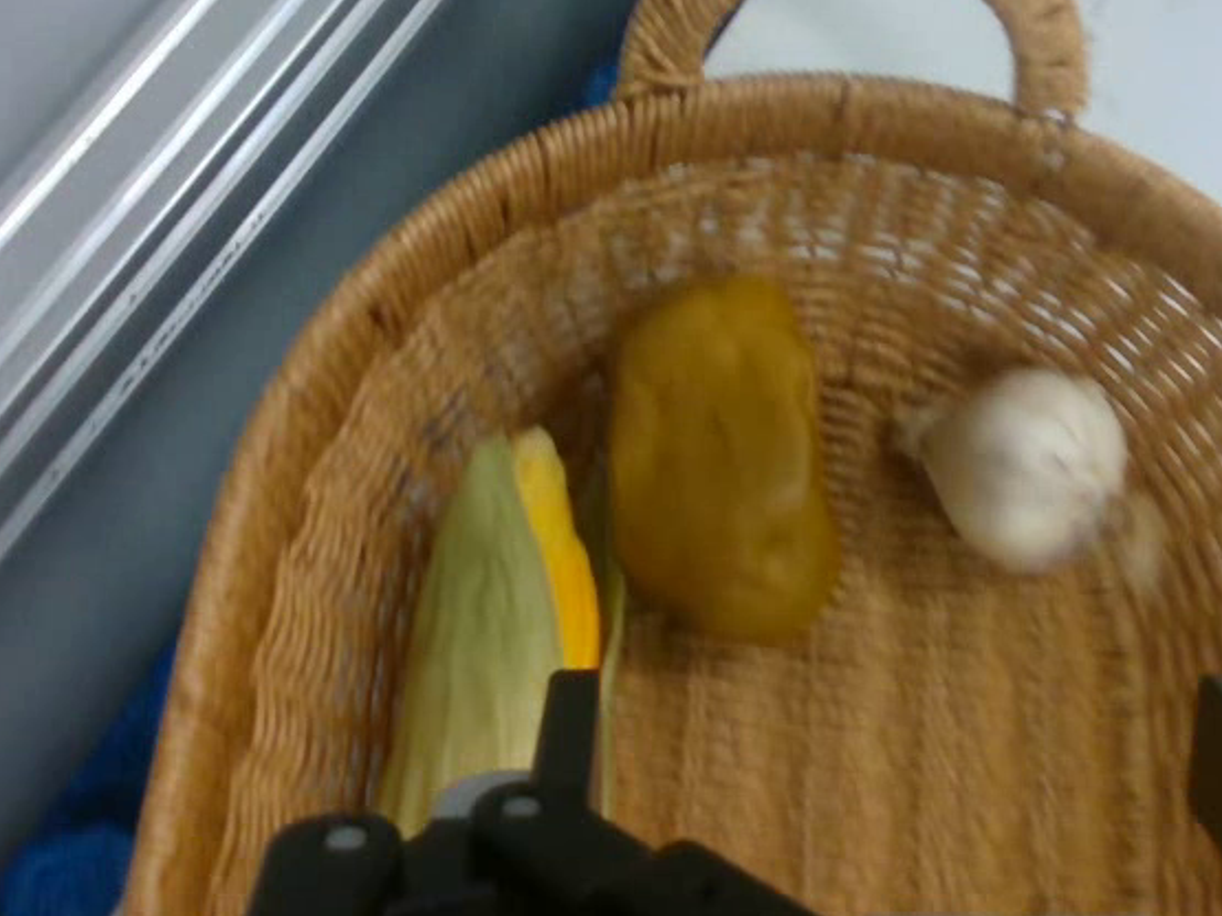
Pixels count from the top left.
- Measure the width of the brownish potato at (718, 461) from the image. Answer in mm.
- 50 mm
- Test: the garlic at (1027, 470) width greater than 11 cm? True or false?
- false
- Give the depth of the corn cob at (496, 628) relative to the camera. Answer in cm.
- 28.7 cm
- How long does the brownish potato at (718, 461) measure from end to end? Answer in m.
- 0.088 m
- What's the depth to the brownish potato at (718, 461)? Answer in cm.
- 30.4 cm
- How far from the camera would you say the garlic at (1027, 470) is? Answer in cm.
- 31.5 cm
